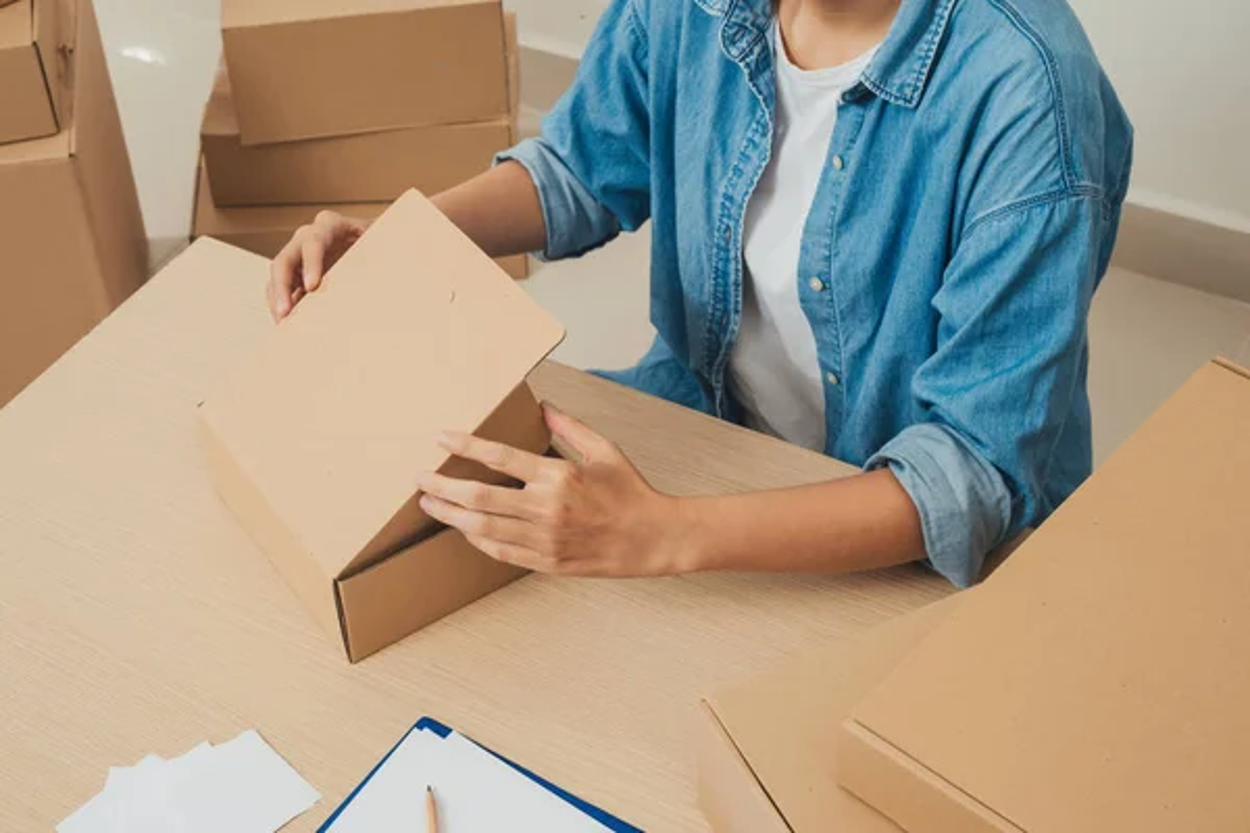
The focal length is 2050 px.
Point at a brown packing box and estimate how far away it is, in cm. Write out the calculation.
Location: (380, 425)
Opposite edges: (317, 617), (442, 217)
Apparent size = sqrt((442 - 317)^2 + (617 - 217)^2) = 419 px
Physical size ≈ 29.0 cm
Depth = focal length * physical size / apparent size = 2050 * 29.0 / 419 = 141.9 cm
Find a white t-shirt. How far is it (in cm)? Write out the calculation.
Location: (776, 255)
Opposite edges: (771, 434), (780, 30)
Apparent size = sqrt((780 - 771)^2 + (434 - 30)^2) = 404 px
Physical size ≈ 32.5 cm
Depth = focal length * physical size / apparent size = 2050 * 32.5 / 404 = 164.9 cm
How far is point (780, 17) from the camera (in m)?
1.59
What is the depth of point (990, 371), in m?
1.45
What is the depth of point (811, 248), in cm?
157.4
